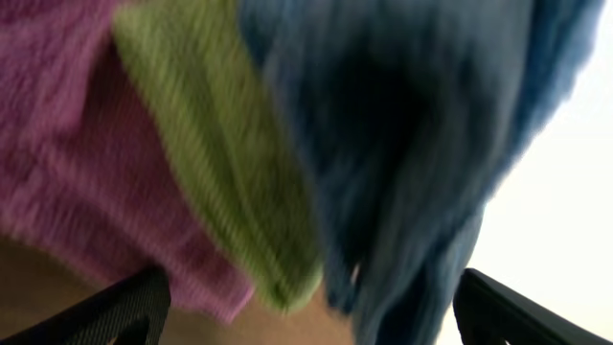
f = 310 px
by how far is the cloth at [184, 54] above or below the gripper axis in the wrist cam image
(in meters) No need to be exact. 0.07 m up in the tool frame.
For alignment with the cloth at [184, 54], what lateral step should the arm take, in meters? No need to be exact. 0.03 m to the left, roughly.
